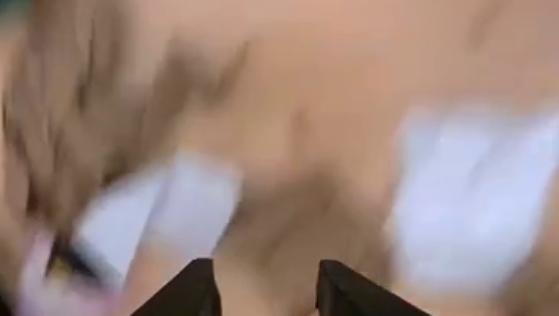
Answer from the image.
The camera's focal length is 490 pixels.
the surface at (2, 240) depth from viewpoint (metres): 0.241
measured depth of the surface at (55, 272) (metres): 0.239
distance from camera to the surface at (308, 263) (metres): 0.239
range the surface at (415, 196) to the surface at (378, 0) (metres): 0.088
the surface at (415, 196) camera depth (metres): 0.233
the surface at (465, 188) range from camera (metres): 0.231
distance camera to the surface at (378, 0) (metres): 0.227
